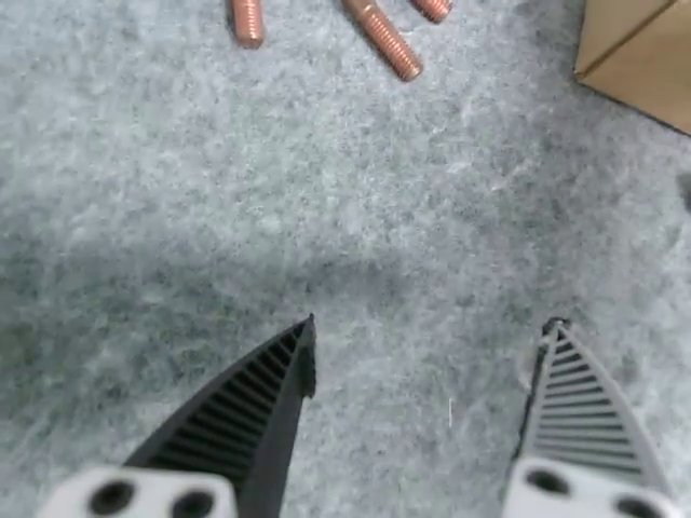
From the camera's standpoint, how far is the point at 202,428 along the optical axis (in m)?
0.090

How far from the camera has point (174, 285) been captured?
14.8 centimetres

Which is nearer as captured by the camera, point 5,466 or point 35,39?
point 5,466

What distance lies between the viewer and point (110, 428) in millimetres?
135

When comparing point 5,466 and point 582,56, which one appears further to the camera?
point 582,56

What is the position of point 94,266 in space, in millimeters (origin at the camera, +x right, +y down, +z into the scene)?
(-73, 2, 143)

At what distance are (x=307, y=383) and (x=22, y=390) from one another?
78 mm

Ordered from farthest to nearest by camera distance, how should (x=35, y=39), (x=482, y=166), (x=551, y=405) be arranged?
(x=482, y=166) → (x=35, y=39) → (x=551, y=405)

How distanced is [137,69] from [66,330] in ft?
0.284

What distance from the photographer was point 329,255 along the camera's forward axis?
163 mm

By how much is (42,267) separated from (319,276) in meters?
0.081

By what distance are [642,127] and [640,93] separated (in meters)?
0.015

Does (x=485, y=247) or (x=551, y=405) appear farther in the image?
(x=485, y=247)

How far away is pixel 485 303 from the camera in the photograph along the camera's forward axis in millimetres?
173

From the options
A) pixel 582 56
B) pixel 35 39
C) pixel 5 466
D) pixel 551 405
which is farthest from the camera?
pixel 582 56

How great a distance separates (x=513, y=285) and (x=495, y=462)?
0.061 m

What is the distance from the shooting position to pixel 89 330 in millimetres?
139

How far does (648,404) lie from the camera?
179mm

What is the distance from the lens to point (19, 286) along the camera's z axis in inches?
5.39

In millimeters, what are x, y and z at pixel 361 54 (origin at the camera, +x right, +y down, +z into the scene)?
(6, -77, 185)

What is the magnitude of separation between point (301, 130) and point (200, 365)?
0.086m

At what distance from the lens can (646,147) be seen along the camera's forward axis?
0.694 feet

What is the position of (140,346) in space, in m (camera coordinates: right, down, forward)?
(-0.059, 0.026, 0.141)
